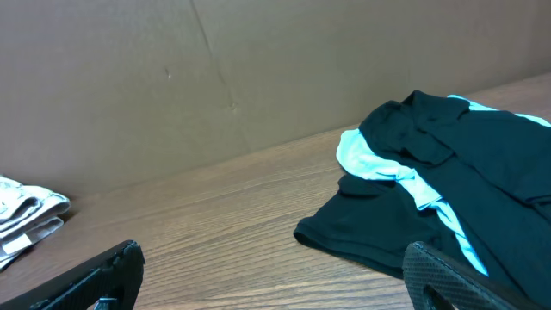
Query: tool tip to the black garment @ (364, 227), distance please
Measure in centimetres. No need to be exact. Digits only.
Result: 26
